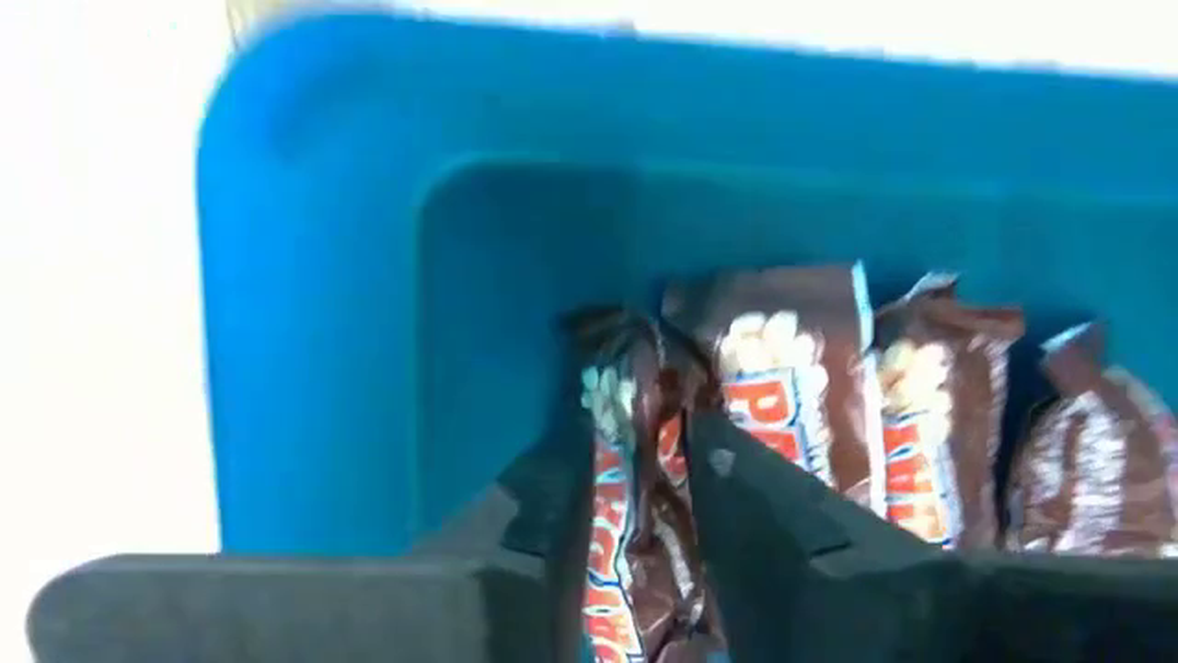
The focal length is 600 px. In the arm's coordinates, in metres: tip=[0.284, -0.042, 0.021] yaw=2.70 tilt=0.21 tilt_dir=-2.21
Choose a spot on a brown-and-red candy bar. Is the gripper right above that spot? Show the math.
Brown-and-red candy bar: pixel (628, 415)
Where the gripper would land: (645, 434)
Gap right in the image ~ -0.004 m
Gap up in the image ~ 0.003 m
Image right, in the arm's axes = (cos(yaw), sin(yaw)) = (cos(2.70), sin(2.70)) = (-0.904, 0.427)
Image up, in the arm's axes = (-sin(yaw), cos(yaw)) = (-0.427, -0.904)
Move = gap right * image right + gap up * image up = -0.004 * (-0.904, 0.427) + 0.003 * (-0.427, -0.904) = (0.002, -0.004) m
Goal = tip + move = (0.284, -0.042) + (0.002, -0.004) = (0.286, -0.046) m
Distance to move = sqrt(0.002**2 + (-0.004)**2) = 0.004 m
Lined up (within 0.02 m)? 0.004 < 0.02, so yes
